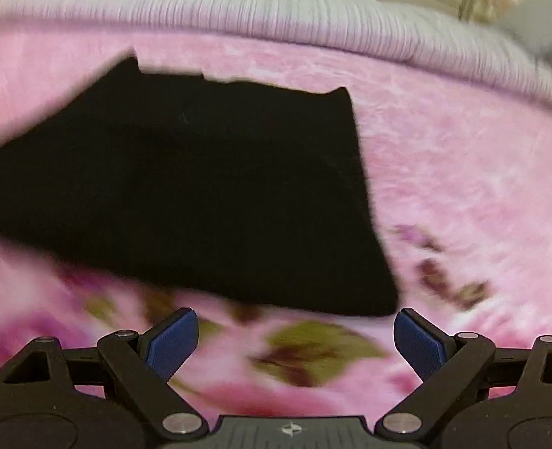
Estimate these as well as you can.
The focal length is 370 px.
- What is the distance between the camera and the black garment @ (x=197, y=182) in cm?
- 31.7 cm
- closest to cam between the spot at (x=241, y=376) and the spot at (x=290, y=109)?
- the spot at (x=241, y=376)
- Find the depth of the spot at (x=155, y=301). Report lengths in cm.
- 23.5 cm
